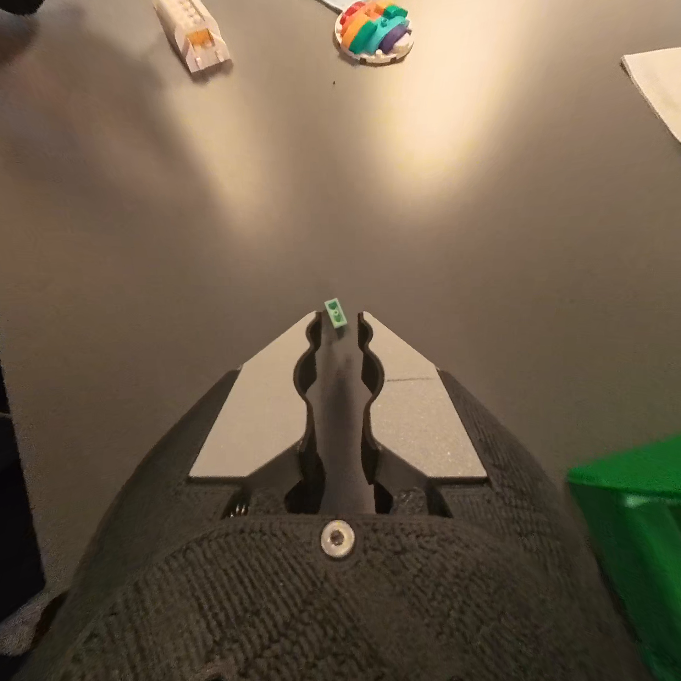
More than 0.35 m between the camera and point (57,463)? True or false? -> False
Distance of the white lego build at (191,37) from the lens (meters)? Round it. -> About 0.20 m
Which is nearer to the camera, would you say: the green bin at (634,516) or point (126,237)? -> The green bin at (634,516)
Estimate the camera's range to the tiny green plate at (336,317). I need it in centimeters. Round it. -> About 16 cm
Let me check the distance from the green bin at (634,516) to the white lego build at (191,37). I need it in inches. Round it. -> About 14 in
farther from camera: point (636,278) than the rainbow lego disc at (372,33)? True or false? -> False
